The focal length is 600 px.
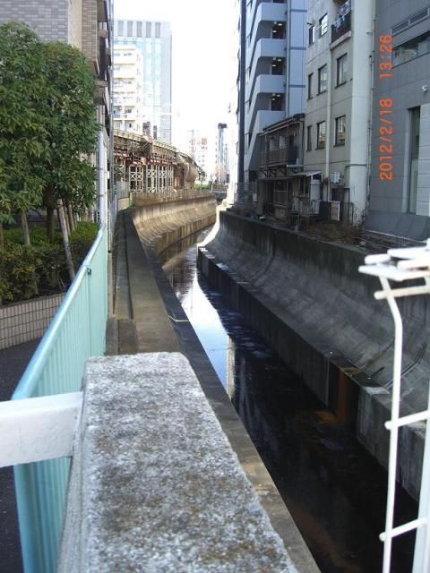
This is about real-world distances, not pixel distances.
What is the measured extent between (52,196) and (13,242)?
52.7 inches

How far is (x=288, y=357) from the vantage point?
53.6 feet

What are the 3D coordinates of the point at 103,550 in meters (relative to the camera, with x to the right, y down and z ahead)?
(-0.24, 0.57, 1.30)

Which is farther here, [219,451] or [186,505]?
[219,451]

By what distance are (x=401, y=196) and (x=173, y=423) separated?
19.5m

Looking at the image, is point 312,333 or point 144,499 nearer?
point 144,499

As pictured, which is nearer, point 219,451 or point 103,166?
point 219,451

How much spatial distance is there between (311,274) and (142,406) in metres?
16.7

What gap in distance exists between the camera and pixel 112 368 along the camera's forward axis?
2.45 meters

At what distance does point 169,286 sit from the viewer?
16.2 metres

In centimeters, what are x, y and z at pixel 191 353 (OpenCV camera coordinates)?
(-39, 111, 996)

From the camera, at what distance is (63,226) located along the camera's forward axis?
33.9 feet

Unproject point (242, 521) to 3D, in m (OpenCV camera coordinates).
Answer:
(0.07, 0.57, 1.45)

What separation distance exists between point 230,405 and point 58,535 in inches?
214

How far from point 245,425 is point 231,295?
1337cm

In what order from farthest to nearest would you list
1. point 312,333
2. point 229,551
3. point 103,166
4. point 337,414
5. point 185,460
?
point 312,333
point 337,414
point 103,166
point 185,460
point 229,551

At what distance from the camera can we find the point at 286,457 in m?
10.9

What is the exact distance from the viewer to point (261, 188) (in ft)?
141

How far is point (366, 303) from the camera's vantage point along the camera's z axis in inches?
541

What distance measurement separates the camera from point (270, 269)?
23.6 meters

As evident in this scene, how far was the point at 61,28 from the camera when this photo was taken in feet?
50.5

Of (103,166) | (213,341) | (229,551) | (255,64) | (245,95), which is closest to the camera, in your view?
(229,551)

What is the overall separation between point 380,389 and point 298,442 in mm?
1939
